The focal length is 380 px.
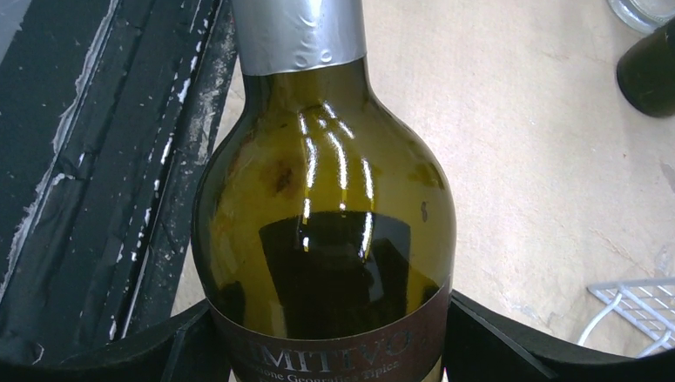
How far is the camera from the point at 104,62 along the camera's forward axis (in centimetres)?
25.7

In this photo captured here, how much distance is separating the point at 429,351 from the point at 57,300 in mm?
221

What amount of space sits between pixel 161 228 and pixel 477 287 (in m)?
0.22

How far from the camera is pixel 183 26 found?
10.94 inches

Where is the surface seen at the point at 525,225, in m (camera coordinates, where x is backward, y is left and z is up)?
(-0.281, -0.142, -0.026)

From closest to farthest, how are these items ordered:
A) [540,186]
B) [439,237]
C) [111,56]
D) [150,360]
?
[150,360]
[439,237]
[111,56]
[540,186]

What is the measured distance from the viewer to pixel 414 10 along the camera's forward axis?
32.0 cm

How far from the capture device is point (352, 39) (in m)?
0.08

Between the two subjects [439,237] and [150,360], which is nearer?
[150,360]

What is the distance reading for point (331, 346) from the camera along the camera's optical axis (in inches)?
3.23

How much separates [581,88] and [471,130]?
0.395 feet

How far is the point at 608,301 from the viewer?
270 millimetres

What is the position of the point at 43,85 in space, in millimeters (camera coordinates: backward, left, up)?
(-245, 189, 68)

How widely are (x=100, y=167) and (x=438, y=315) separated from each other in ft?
0.76

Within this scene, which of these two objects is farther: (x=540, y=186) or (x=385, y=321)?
(x=540, y=186)

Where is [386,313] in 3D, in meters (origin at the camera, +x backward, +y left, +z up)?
(-0.083, -0.011, -0.027)

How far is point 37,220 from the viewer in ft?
0.73

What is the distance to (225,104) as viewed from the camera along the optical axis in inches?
10.60

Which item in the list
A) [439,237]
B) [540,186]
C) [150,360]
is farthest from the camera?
[540,186]

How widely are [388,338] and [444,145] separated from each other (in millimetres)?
227

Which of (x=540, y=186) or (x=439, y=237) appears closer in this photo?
(x=439, y=237)

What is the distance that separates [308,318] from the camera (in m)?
0.08

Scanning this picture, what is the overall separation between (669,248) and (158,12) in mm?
436
